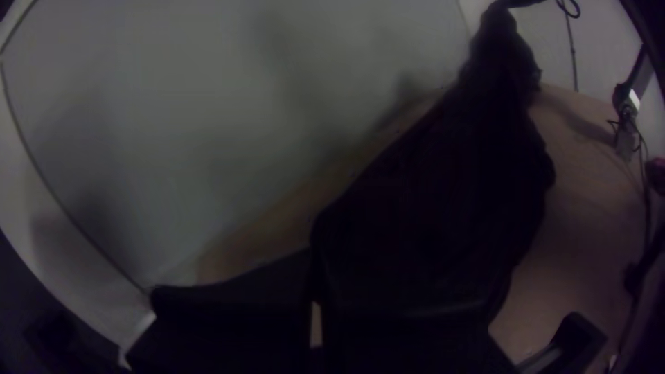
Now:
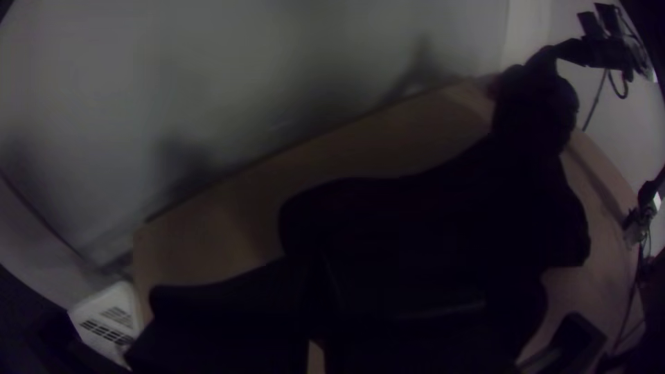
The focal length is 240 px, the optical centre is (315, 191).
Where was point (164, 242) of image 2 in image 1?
[221, 255]
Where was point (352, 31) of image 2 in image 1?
[333, 85]
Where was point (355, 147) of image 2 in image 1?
[349, 166]
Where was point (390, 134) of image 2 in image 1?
[374, 150]
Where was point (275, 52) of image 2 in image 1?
[282, 115]
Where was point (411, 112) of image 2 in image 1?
[390, 131]
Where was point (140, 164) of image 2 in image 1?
[200, 210]
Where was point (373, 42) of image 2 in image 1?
[352, 88]
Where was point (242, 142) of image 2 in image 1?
[274, 185]
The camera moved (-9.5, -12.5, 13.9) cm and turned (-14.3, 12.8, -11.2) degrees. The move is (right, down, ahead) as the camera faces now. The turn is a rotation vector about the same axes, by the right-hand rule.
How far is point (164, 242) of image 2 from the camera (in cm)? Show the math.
Match in image 1: (221, 255)
Lens distortion: too large to triangulate
Estimated depth ~ 36.8 cm
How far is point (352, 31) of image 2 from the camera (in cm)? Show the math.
Match in image 1: (333, 85)
Lens distortion: too large to triangulate
Estimated depth ~ 46.5 cm
